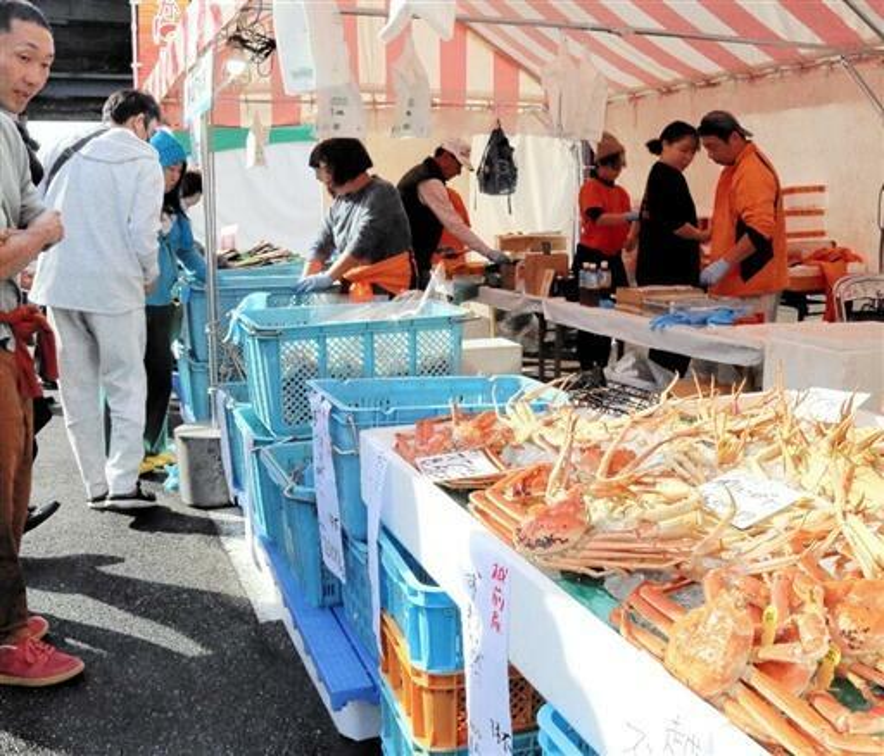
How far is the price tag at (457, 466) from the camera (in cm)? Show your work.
Edge pixels: (418, 471), (494, 462)
Physical span ~ 15.6 cm
Span in the image = sqrt((494 - 418)**2 + (471 - 462)**2) = 77 px
Focal length ~ 960 px
Depth = focal length * physical span / span in the image = 960 * 15.6 / 77 = 194.5 cm
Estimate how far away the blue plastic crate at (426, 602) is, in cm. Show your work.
Edge pixels: (380, 531), (460, 671)
Physical span ~ 30.1 cm
Span in the image = sqrt((460 - 380)**2 + (671 - 531)**2) = 161 px
Depth = focal length * physical span / span in the image = 960 * 30.1 / 161 = 179.5 cm
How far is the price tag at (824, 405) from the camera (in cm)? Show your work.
Edge pixels: (789, 394), (865, 402)
Physical span ~ 17.9 cm
Span in the image = sqrt((865 - 789)**2 + (402 - 394)**2) = 76 px
Depth = focal length * physical span / span in the image = 960 * 17.9 / 76 = 226.1 cm
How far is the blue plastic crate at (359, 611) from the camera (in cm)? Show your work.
Edge pixels: (360, 540), (373, 666)
Physical span ~ 32.7 cm
Span in the image = sqrt((373 - 360)**2 + (666 - 540)**2) = 127 px
Depth = focal length * physical span / span in the image = 960 * 32.7 / 127 = 247.2 cm
